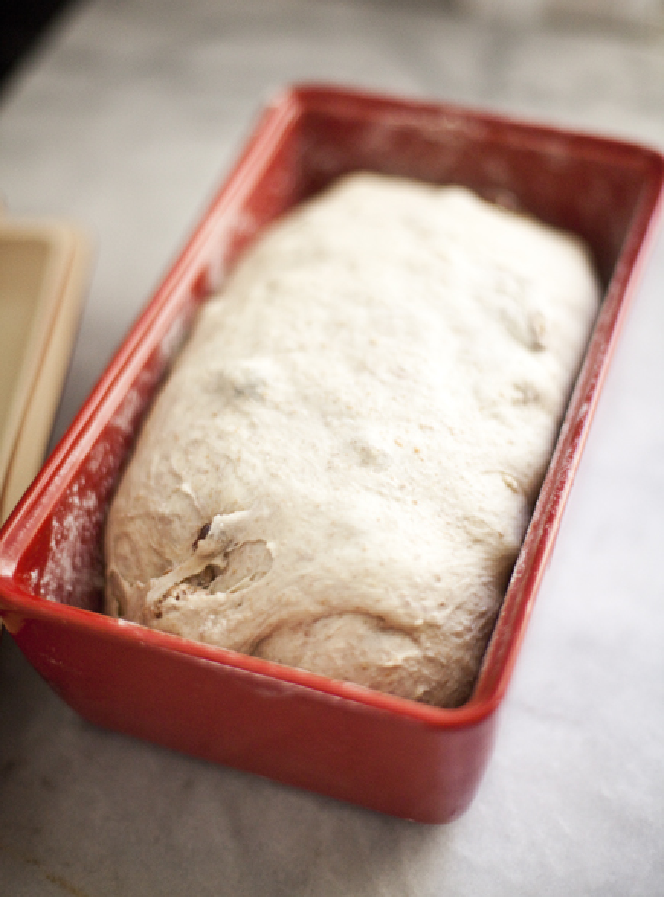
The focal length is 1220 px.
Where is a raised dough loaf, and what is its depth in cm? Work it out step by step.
Position in the image: (357, 440)
Edges: (229, 646), (499, 211)
Span in pixels = √((499 − 229)² + (646 − 211)²) = 512 px
True span ≈ 14.5 cm
Depth = focal length × true span / span in pixels = 1220 × 14.5 / 512 = 34.6 cm
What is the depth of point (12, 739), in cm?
35.8
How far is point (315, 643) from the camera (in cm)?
31.8
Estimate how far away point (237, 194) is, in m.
0.417
